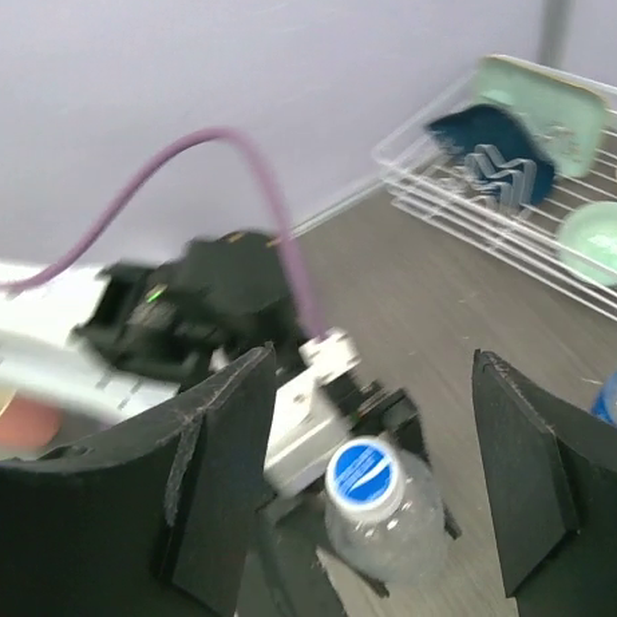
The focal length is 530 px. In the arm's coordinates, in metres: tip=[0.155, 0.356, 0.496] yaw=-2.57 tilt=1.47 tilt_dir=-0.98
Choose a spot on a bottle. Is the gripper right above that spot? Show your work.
Bottle: at (382, 523)
Going straight down, the gripper lands at: (411, 475)
Gap right in the picture ≈ -0.010 m
Gap up in the picture ≈ -0.025 m
Picture right, in the arm's axes = (cos(yaw), sin(yaw)) = (cos(-2.57), sin(-2.57)) = (-0.841, -0.541)
Picture up, in the arm's axes = (-sin(yaw), cos(yaw)) = (0.541, -0.841)
Move = gap right × picture right + gap up × picture up = -0.010 × (-0.841, -0.541) + (-0.025) × (0.541, -0.841) = (-0.005, 0.026) m
Goal = tip + move = (0.155, 0.356) + (-0.005, 0.026) = (0.150, 0.382) m
Length of the move = √((-0.005)² + 0.026²) = 0.026 m
Lined up (within 0.02 m)? 0.026 ≥ 0.02, so no
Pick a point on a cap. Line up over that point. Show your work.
Cap: at (363, 471)
Going straight down, the gripper lands at: (411, 475)
Gap right in the picture ≈ -0.015 m
Gap up in the picture ≈ -0.010 m
Picture right, in the arm's axes = (cos(yaw), sin(yaw)) = (cos(-2.57), sin(-2.57)) = (-0.841, -0.541)
Picture up, in the arm's axes = (-sin(yaw), cos(yaw)) = (0.541, -0.841)
Move = gap right × picture right + gap up × picture up = -0.015 × (-0.841, -0.541) + (-0.010) × (0.541, -0.841) = (0.007, 0.017) m
Goal = tip + move = (0.155, 0.356) + (0.007, 0.017) = (0.162, 0.373) m
Length of the move = √(0.007² + 0.017²) = 0.018 m
Lined up already (within 0.02 m)? 0.018 < 0.02, so yes
